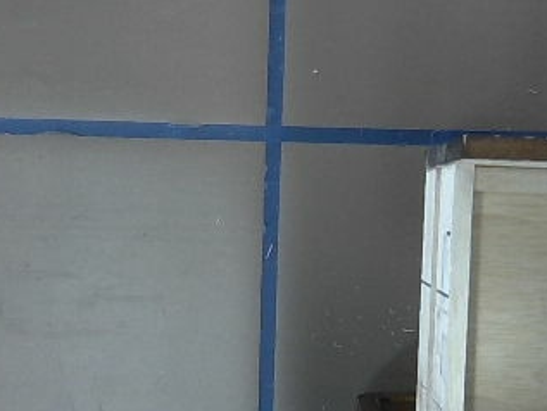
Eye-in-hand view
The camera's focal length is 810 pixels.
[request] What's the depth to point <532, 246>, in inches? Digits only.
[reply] 14.9
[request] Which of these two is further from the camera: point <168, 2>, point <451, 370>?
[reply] point <168, 2>
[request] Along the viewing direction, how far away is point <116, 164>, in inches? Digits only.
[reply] 19.6
